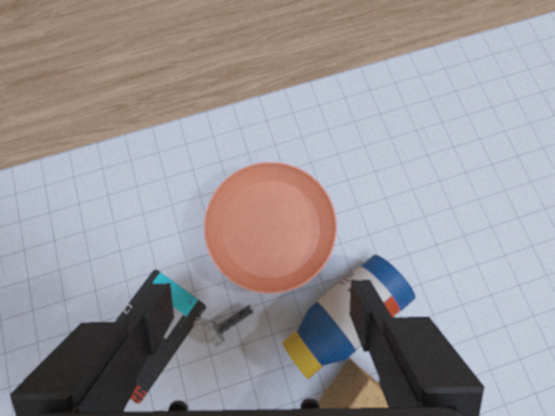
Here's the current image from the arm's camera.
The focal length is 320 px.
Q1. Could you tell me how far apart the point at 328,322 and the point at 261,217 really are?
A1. around 98mm

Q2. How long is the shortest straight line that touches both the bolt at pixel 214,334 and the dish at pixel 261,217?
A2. around 13mm

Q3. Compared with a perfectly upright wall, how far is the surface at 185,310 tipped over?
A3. around 90 degrees

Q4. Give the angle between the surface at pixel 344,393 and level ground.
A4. around 90 degrees

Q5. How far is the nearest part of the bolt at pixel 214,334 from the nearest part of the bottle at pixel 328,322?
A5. around 30mm

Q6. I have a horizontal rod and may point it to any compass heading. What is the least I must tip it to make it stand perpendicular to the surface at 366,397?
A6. around 89 degrees

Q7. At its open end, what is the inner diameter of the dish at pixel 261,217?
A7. around 101mm

